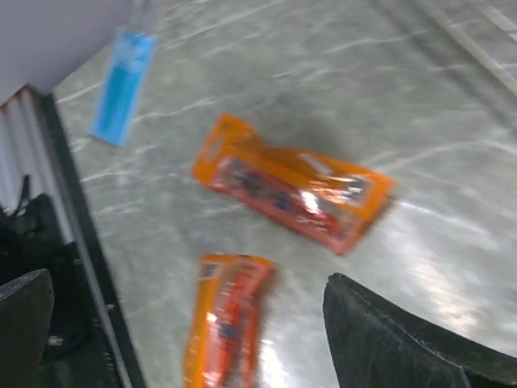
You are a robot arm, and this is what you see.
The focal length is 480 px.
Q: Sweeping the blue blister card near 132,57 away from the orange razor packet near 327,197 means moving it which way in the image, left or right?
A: left
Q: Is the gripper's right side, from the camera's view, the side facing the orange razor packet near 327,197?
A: yes
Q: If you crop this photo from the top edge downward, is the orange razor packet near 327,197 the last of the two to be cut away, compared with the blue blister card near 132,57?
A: yes
